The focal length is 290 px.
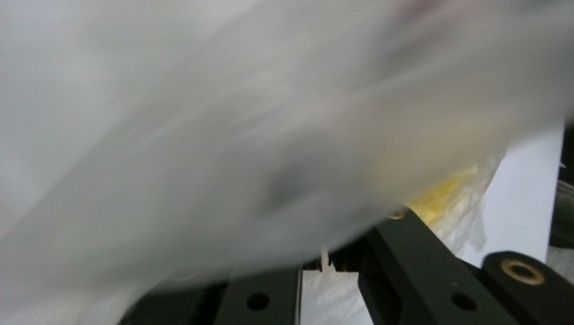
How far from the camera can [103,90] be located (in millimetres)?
128

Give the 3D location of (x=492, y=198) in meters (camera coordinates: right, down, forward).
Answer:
(0.142, 0.025, 0.202)

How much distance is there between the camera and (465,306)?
4.7cm

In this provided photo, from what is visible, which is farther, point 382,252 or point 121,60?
point 121,60

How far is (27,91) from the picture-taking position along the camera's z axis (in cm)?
11.9

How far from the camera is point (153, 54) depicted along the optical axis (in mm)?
152

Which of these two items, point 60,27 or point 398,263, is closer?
point 398,263

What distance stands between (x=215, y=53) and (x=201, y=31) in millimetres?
16

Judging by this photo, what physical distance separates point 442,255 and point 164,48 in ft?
0.528

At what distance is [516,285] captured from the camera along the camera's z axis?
52 mm

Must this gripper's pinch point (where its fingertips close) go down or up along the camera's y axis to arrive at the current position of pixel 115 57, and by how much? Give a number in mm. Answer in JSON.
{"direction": "up", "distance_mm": 53}

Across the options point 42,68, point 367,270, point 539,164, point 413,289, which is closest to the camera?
point 413,289

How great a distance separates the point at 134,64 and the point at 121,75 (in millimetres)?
10

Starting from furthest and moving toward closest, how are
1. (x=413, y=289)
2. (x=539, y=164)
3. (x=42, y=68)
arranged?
(x=539, y=164)
(x=42, y=68)
(x=413, y=289)

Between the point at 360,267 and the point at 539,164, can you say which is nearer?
the point at 360,267

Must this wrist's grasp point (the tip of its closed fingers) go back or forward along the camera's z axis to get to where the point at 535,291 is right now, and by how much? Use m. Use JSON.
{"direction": "back", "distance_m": 0.060}

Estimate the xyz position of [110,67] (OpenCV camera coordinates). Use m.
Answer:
(-0.085, -0.046, 0.140)

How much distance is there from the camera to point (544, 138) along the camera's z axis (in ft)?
0.838

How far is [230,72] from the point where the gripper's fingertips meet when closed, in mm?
83

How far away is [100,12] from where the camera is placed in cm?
14.4

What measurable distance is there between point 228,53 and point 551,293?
0.531 feet

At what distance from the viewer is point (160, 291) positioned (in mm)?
51

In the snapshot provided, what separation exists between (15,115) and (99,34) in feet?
0.174

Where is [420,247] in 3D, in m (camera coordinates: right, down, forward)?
(0.027, 0.017, 0.058)

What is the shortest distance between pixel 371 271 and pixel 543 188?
23.8 centimetres

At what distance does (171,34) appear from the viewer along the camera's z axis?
160 mm

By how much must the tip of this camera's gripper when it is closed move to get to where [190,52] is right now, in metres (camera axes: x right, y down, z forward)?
(-0.062, -0.062, 0.047)
